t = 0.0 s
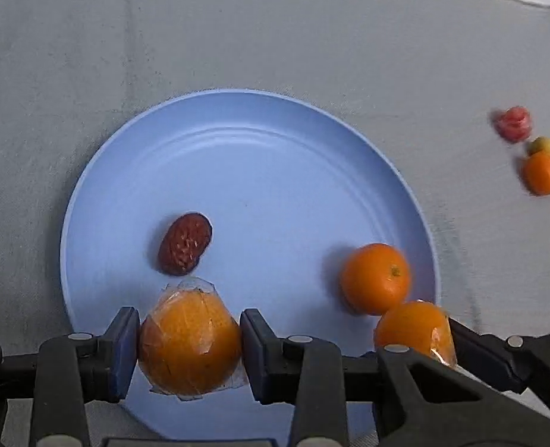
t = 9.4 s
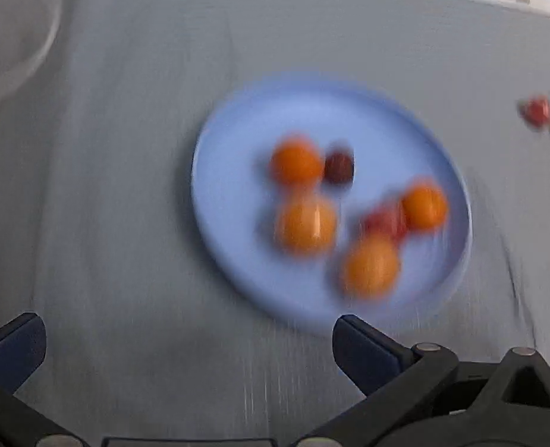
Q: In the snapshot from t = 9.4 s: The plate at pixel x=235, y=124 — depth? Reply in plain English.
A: Estimated at 31.1 cm.
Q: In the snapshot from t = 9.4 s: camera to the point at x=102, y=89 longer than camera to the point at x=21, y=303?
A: yes
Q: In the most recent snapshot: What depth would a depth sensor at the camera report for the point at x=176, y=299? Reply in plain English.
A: Depth: 25.9 cm.
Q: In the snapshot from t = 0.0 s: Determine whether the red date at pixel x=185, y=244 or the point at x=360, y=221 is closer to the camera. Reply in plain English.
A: the red date at pixel x=185, y=244
